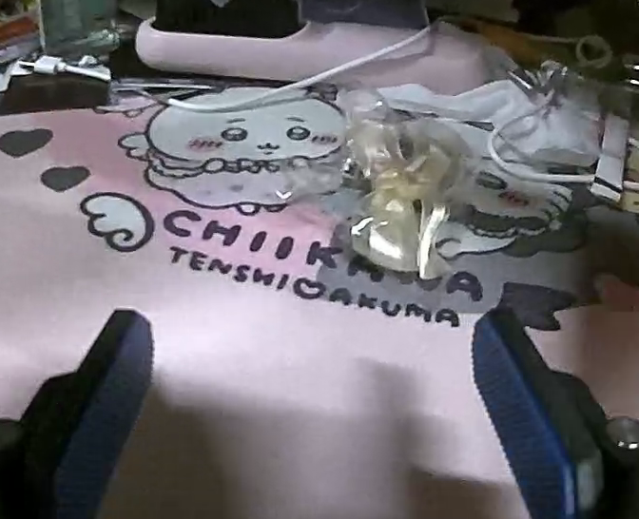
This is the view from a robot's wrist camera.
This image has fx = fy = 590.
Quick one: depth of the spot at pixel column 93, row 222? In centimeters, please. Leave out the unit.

22.0

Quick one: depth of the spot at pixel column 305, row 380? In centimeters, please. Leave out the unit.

17.6

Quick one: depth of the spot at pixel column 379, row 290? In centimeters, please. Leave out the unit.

20.5

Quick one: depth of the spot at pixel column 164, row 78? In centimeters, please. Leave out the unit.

30.3

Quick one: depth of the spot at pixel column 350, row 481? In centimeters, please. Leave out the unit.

15.2

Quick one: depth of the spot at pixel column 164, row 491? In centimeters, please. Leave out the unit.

14.5

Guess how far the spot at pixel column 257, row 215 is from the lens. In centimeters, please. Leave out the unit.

23.1

